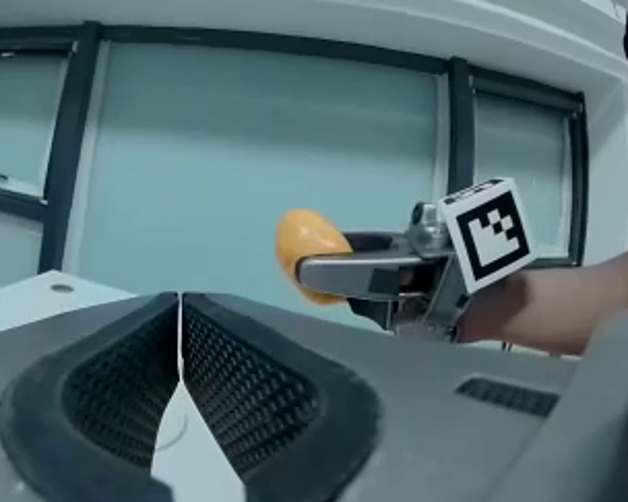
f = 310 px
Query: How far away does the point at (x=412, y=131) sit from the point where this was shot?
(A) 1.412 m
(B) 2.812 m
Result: A
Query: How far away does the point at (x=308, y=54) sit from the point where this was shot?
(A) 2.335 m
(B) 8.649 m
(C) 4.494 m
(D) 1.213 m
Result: D
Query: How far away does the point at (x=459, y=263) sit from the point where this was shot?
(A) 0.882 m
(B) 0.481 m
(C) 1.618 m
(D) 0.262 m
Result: D
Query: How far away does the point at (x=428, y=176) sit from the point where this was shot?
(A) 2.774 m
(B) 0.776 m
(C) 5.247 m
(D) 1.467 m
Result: D
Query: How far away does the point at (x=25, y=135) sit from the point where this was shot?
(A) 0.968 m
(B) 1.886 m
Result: A
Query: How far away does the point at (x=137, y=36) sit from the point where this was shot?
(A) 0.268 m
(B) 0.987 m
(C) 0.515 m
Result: B
